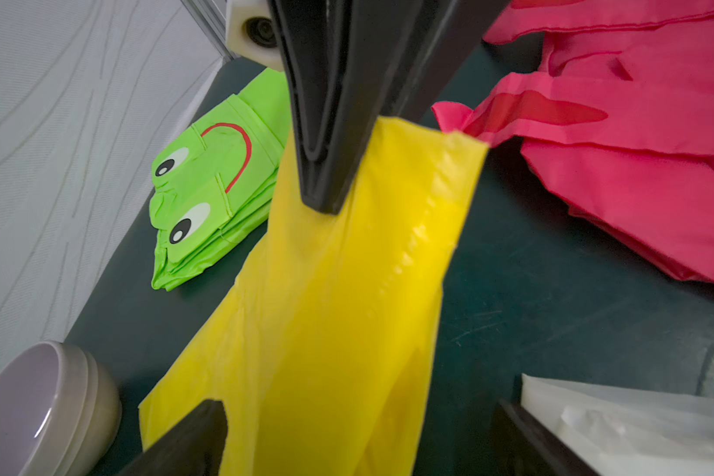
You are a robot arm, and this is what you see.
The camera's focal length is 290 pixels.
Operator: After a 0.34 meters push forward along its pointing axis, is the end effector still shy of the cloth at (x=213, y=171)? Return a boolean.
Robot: false
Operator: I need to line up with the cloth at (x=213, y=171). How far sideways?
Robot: 160 millimeters left
